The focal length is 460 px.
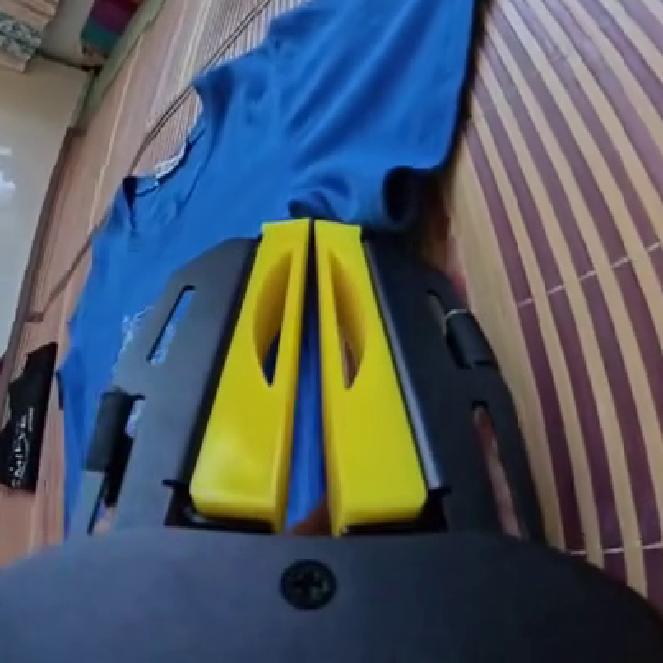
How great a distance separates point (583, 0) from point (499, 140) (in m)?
0.103

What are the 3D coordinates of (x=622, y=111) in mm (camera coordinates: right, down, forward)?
(150, -103, 188)

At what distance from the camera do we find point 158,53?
1171 millimetres

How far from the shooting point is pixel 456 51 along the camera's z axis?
270mm

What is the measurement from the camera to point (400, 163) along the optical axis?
0.295 metres

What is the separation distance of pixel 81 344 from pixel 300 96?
719 millimetres

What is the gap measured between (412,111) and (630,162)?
16.3 cm

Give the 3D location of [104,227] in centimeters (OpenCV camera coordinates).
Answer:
(-49.5, -20.9, 91.2)

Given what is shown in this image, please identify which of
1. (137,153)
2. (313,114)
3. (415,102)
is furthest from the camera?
(137,153)

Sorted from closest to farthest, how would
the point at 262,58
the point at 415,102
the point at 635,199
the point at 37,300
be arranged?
the point at 635,199
the point at 415,102
the point at 262,58
the point at 37,300

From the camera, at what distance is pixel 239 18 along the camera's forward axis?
2.248ft

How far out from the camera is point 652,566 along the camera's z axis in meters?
0.159

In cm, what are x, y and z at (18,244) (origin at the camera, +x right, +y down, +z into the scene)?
(-154.0, -36.2, 193.4)

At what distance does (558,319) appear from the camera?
0.695 ft

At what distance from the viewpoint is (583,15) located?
7.95 inches

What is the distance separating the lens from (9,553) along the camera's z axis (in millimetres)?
1291

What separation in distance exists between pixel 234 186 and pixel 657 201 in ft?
1.398

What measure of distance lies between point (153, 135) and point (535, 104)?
85.8 centimetres

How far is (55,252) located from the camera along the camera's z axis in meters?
1.842

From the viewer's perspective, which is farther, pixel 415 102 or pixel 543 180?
pixel 415 102

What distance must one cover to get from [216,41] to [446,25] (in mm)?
647

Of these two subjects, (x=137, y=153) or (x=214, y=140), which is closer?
(x=214, y=140)

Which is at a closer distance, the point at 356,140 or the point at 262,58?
the point at 356,140
